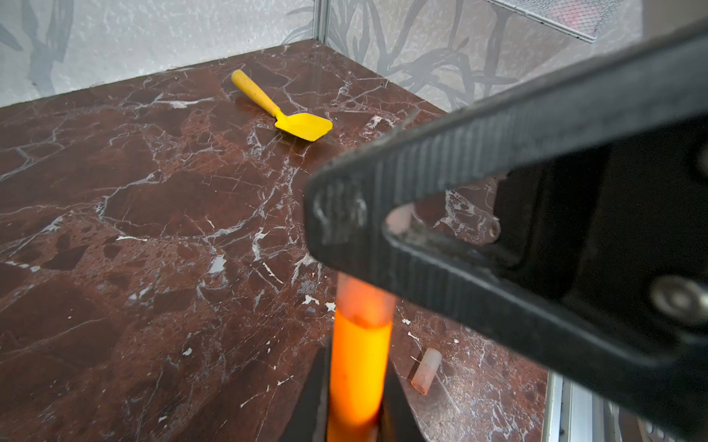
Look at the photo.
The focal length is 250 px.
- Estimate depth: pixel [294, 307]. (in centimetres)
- Approximately 24.8 cm.
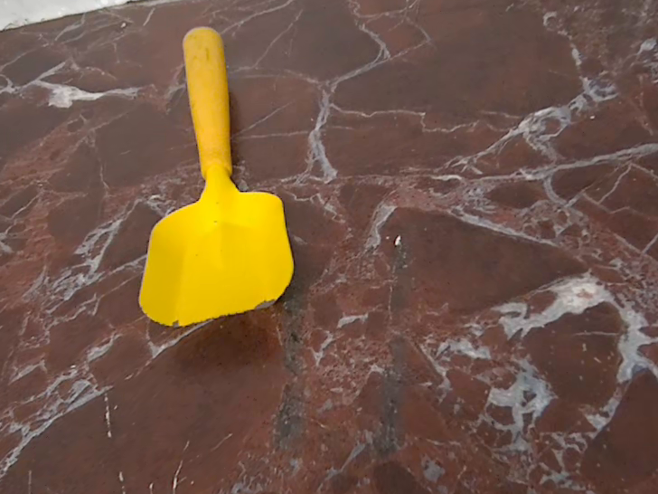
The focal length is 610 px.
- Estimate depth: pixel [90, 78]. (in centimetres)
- Approximately 42.2 cm.
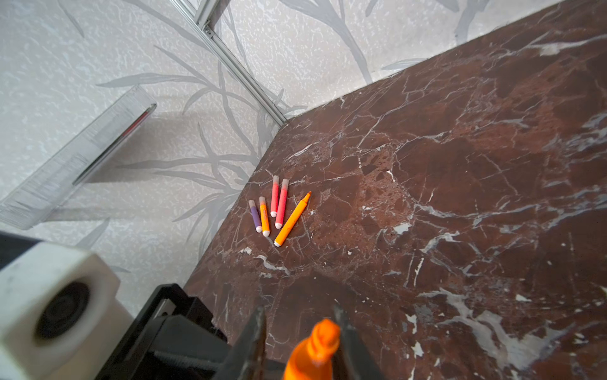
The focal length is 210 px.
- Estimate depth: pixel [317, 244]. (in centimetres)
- Approximately 35.8 cm.
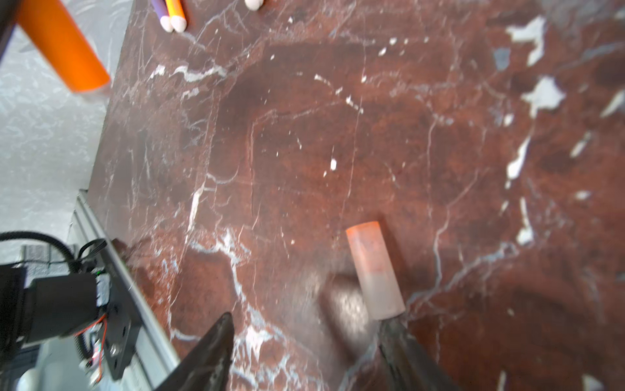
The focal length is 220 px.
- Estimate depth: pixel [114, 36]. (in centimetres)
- Approximately 44.7 cm.
